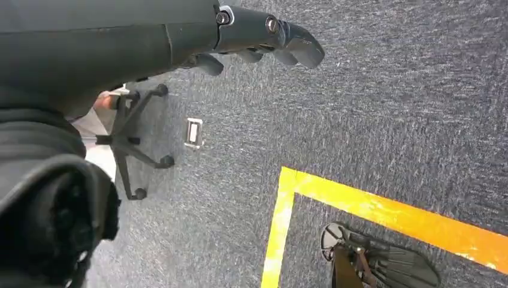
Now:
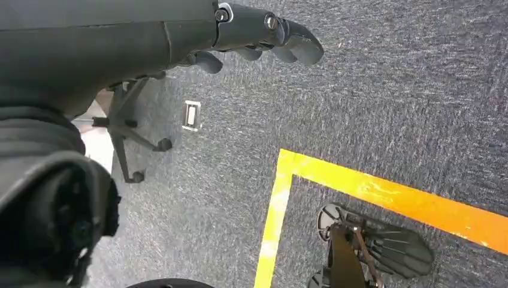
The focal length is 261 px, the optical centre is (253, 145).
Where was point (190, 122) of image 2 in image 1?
[192, 139]
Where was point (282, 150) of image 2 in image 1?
[283, 168]
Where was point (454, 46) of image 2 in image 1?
[451, 66]
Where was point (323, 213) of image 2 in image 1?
[326, 232]
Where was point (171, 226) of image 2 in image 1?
[173, 244]
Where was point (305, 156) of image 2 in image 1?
[307, 174]
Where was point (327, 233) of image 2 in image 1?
[330, 253]
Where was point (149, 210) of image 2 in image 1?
[151, 228]
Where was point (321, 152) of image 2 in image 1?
[322, 170]
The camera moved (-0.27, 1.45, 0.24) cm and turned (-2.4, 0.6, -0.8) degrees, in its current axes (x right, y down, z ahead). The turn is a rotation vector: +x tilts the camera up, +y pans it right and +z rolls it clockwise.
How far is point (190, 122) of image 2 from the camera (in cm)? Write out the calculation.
Same point in image 1: (192, 139)
Lens distortion: small
With the camera's turn undone = (192, 139) rotated by (2.4, -0.6, 0.8) degrees = (189, 127)
Disparity in y = 127 - 122 = 5 px, too small to triangulate
Depth by eye: about 70.9 cm
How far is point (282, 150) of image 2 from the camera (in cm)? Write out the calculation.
Same point in image 1: (283, 168)
Lens distortion: small
With the camera's turn undone = (283, 168) rotated by (2.4, -0.6, 0.8) degrees = (280, 157)
Disparity in y = 157 - 150 = 7 px, too small to triangulate
Depth by eye: about 52.1 cm
